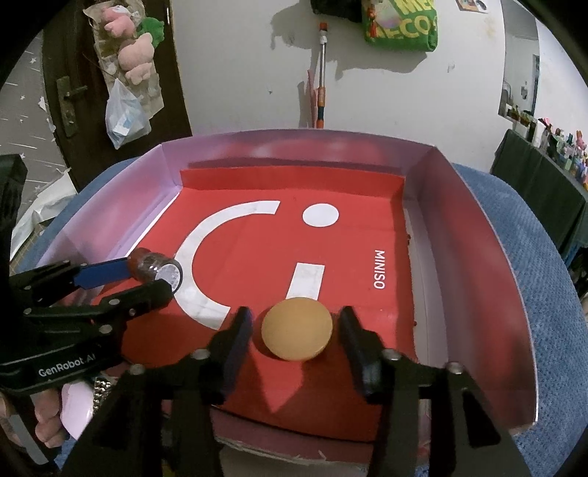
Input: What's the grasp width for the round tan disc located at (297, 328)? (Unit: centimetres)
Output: approx. 3.8 centimetres
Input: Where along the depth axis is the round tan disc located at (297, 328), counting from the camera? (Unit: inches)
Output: approx. 4.4 inches
